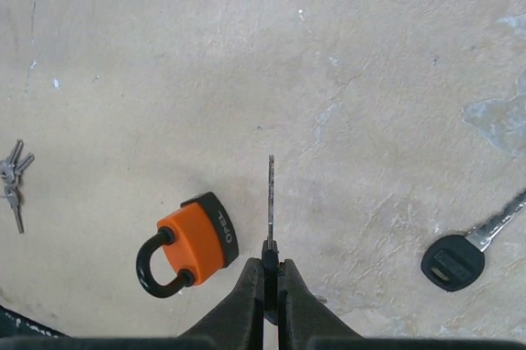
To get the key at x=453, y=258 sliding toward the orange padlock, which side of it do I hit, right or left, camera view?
Right.
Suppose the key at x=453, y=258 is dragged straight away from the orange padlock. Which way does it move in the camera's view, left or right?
Right.
